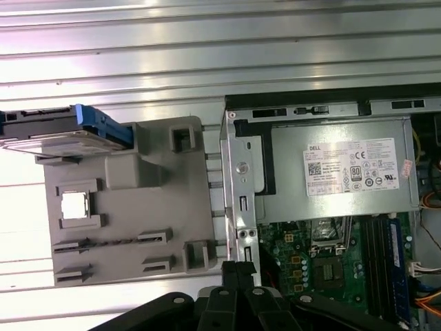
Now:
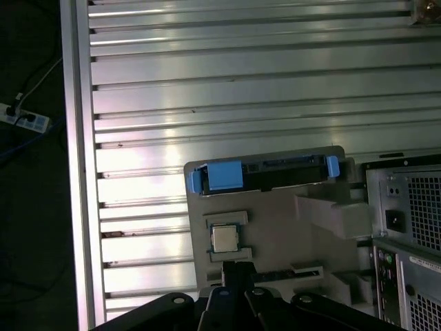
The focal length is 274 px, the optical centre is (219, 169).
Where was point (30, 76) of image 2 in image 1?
out of view
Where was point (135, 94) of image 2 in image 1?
out of view
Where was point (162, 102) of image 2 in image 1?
[24, 75]
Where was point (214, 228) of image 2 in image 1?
[64, 195]
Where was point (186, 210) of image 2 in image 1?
[44, 180]
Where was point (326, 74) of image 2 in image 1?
[185, 47]
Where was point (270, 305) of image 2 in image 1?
on the gripper
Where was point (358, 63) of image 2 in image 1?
[218, 37]
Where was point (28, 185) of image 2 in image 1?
out of view
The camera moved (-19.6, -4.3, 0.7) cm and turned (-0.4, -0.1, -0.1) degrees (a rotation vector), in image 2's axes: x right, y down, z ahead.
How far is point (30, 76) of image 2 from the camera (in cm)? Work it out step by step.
Match in image 1: out of view, so can't triangulate
Depth by eye ≈ 117.5 cm
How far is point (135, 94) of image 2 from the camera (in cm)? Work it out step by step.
Match in image 1: out of view, so can't triangulate
Depth by eye ≈ 37.0 cm
